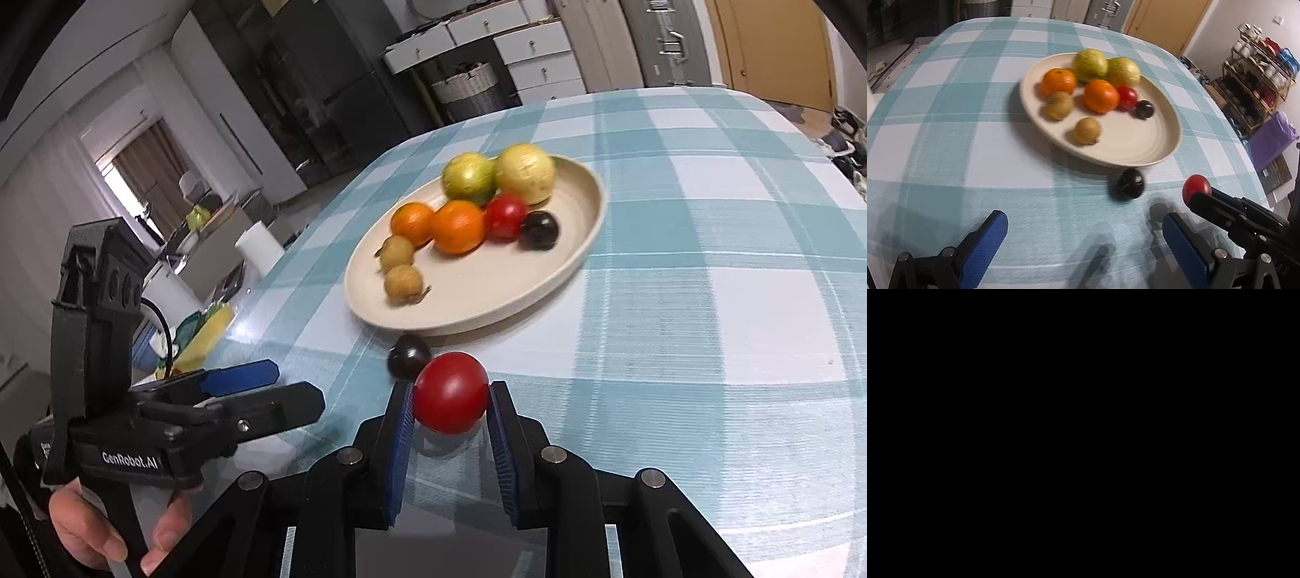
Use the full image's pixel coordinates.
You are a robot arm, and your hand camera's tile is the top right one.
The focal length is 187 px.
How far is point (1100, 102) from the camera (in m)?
0.196
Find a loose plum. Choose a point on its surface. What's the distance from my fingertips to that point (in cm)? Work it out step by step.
Where the fingertips would meet: at (1084, 207), depth ≈ 13.1 cm
Loose plum: at (1130, 184), depth ≈ 15.2 cm
Ahead = object depth - fingertip depth = 15.2 - 13.1 = 2.1 cm
Right of the fingertips ≈ 3.8 cm
Down from the fingertips ≈ -1.3 cm
Distance = √(ahead² + right² + down²) = √(2.1² + 3.8² + (-1.3)²) = 4.5 cm
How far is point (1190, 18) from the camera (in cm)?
162.0
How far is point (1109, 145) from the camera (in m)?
0.192
